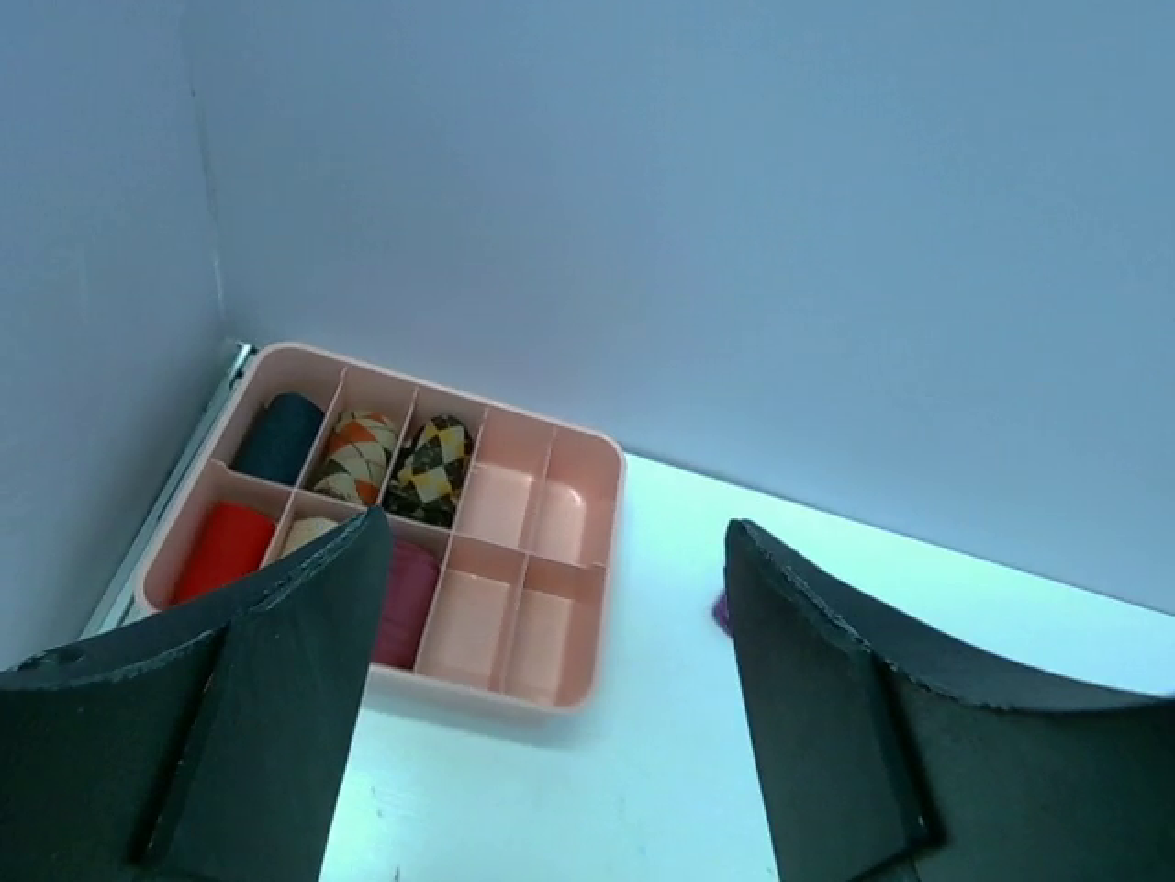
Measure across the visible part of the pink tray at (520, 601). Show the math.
Physical span ~ 30.8 cm
Opposite edges: (194, 469), (607, 592)
Span in pixels = sqrt((607 - 194)**2 + (592 - 469)**2) = 431 px
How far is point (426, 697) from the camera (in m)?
0.516
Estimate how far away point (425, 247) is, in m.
0.554
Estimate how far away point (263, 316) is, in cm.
64.5
